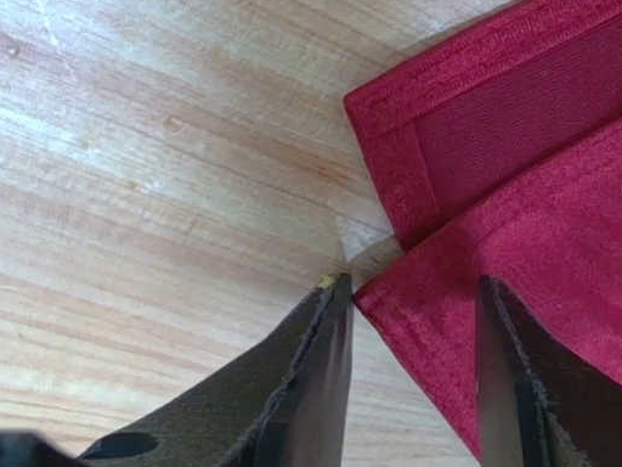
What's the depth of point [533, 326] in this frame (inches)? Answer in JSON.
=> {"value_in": 4.4}
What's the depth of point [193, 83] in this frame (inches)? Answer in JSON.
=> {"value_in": 5.1}
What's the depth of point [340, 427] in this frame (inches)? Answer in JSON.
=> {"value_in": 4.9}
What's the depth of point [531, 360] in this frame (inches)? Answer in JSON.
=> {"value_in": 3.8}
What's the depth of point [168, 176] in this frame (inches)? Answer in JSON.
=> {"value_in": 5.5}
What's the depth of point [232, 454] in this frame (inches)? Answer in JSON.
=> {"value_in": 2.8}
